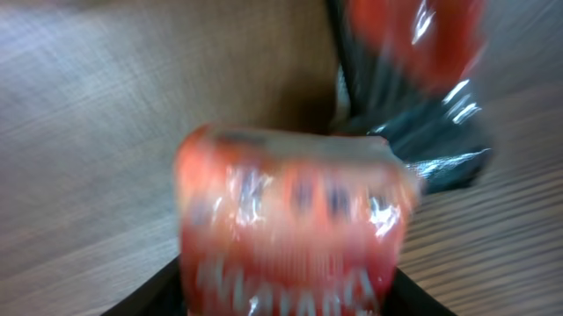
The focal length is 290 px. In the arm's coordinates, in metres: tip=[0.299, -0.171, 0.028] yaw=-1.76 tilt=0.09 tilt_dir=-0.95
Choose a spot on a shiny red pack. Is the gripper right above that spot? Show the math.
Shiny red pack: pixel (295, 237)
Spot straight below the gripper: (275, 199)
Offset right in the image: about 0.002 m
Offset up in the image: about 0.027 m (as if seen from straight overhead; perspective puts the point's pixel below the landing spot)
Image right, in the arm's axes = (cos(yaw), sin(yaw)) = (cos(-1.76), sin(-1.76)) = (-0.188, -0.982)
Image up, in the arm's axes = (-sin(yaw), cos(yaw)) = (0.982, -0.188)
Move = offset right * image right + offset up * image up = 0.002 * (-0.188, -0.982) + 0.027 * (0.982, -0.188) = (0.026, -0.007) m
Goal = tip + move = (0.299, -0.171) + (0.026, -0.007) = (0.325, -0.178) m
Length of the move = sqrt(0.026^2 + (-0.007)^2) = 0.027 m
Lined up (within 0.02 m)? 0.027 >= 0.02, so no
